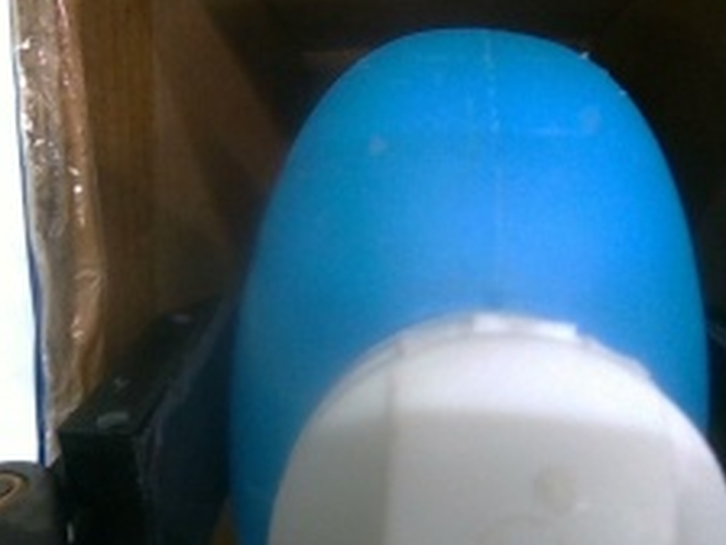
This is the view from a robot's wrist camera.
1. how far the spot at pixel (x=82, y=241) from the spot at pixel (x=121, y=536)
[A] 0.034 metres
[B] 0.073 metres
A
2. Report the depth value at the spot at pixel (x=714, y=270).
[A] 0.119 metres
[B] 0.041 metres
[C] 0.070 metres
A
3. Between the spot at pixel (x=212, y=30) and the spot at pixel (x=92, y=348), which is nearer the lens?
[A] the spot at pixel (x=92, y=348)
[B] the spot at pixel (x=212, y=30)
A
4. So how much further back is the spot at pixel (x=14, y=361) than the spot at pixel (x=82, y=241), then?
[A] 0.358 metres
[B] 0.180 metres
[C] 0.090 metres
[D] 0.045 metres
B
5. How much distance separates the camera from the spot at pixel (x=21, y=47)?
[A] 0.021 metres
[B] 0.050 metres
[C] 0.033 metres
[D] 0.077 metres
D
6. What's the camera depth reading for the spot at pixel (x=121, y=536)?
[A] 0.308 metres
[B] 0.664 metres
[C] 0.143 metres
[D] 0.066 metres
D
